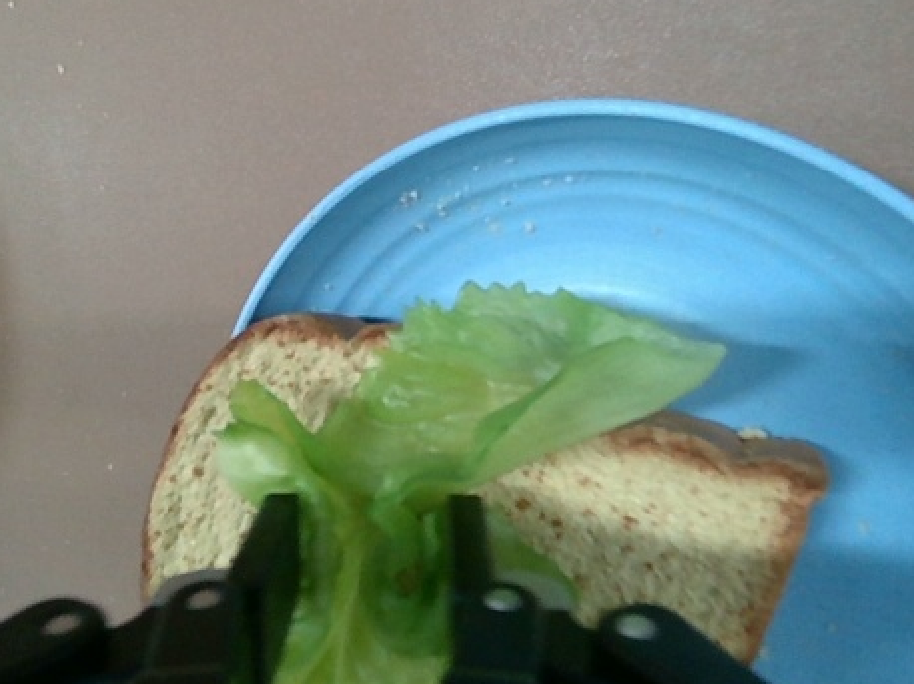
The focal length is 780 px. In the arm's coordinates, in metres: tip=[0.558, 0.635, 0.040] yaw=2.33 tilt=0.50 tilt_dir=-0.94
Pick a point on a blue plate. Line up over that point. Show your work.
Blue plate: at (903, 340)
Where the gripper would land: (377, 543)
Error right in the picture ≈ 0.097 m
Error up in the picture ≈ 0.044 m
Picture right, in the arm's axes = (cos(yaw), sin(yaw)) = (cos(2.33), sin(2.33)) = (-0.688, 0.725)
Picture up, in the arm's axes = (-sin(yaw), cos(yaw)) = (-0.725, -0.688)
Move = error right × picture right + error up × picture up = 0.097 × (-0.688, 0.725) + 0.044 × (-0.725, -0.688) = (-0.099, 0.040) m
Target = tip + move = (0.558, 0.635) + (-0.099, 0.040) = (0.459, 0.675) m
Length of the move = √((-0.099)² + 0.040²) = 0.107 m
Already lined up (within 0.02 m)? 0.107 ≥ 0.02, so no
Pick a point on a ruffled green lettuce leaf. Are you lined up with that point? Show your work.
Ruffled green lettuce leaf: at (485, 377)
Where the gripper would land: (377, 543)
Error right in the picture ≈ 0.024 m
Error up in the picture ≈ 0.037 m
Picture right, in the arm's axes = (cos(yaw), sin(yaw)) = (cos(2.33), sin(2.33)) = (-0.688, 0.725)
Picture up, in the arm's axes = (-sin(yaw), cos(yaw)) = (-0.725, -0.688)
Move = error right × picture right + error up × picture up = 0.024 × (-0.688, 0.725) + 0.037 × (-0.725, -0.688) = (-0.043, -0.008) m
Target = tip + move = (0.558, 0.635) + (-0.043, -0.008) = (0.515, 0.627) m
Length of the move = √((-0.043)² + (-0.008)²) = 0.044 m
Lined up (within 0.02 m)? 0.044 ≥ 0.02, so no
